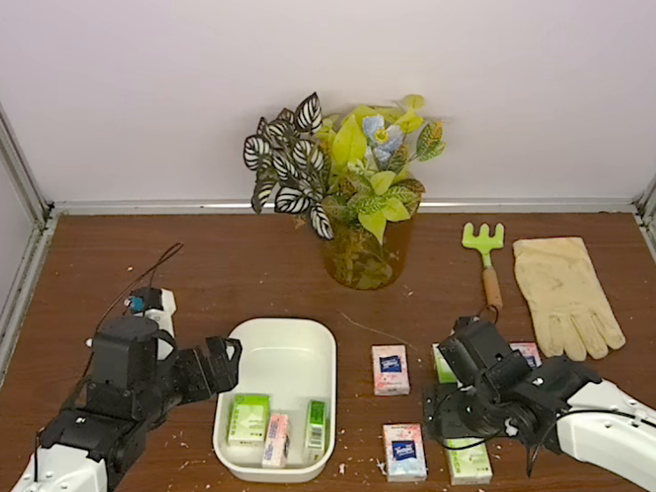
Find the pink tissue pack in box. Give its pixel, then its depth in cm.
(406, 456), 89.1 cm
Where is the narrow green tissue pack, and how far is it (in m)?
(316, 445), 0.870 m
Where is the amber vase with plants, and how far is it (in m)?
(352, 169), 0.982 m
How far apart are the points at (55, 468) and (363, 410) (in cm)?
51.7
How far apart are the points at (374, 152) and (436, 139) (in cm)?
9.9
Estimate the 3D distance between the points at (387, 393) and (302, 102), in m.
0.459
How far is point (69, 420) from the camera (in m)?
0.615
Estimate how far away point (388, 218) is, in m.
0.928
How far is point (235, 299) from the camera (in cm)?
110.7
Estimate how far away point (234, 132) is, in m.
0.992
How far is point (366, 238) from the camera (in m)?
0.949
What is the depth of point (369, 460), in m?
0.914
